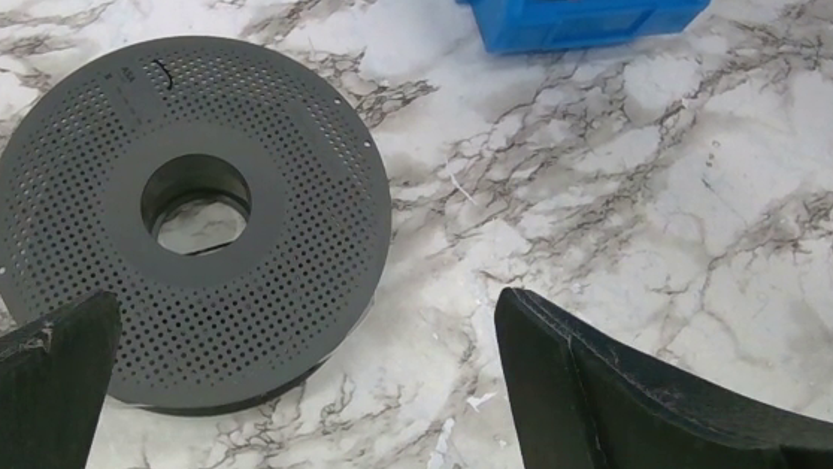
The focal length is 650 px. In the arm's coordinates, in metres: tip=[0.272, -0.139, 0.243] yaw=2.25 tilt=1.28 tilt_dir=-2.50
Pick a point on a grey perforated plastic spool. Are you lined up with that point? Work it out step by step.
Grey perforated plastic spool: pixel (193, 117)
Spot straight below the gripper: (273, 418)
Gap right in the image ≈ -0.050 m
Gap up in the image ≈ 0.145 m
Image right, in the arm's axes = (cos(yaw), sin(yaw)) = (cos(2.25), sin(2.25)) = (-0.628, 0.778)
Image up, in the arm's axes = (-sin(yaw), cos(yaw)) = (-0.778, -0.628)
Move = gap right × image right + gap up × image up = -0.050 × (-0.628, 0.778) + 0.145 × (-0.778, -0.628) = (-0.081, -0.130) m
Target = tip + move = (0.272, -0.139) + (-0.081, -0.130) = (0.191, -0.269) m
Length of the move = √((-0.081)² + (-0.130)²) = 0.153 m
Lined up (within 0.02 m)? 0.153 ≥ 0.02, so no
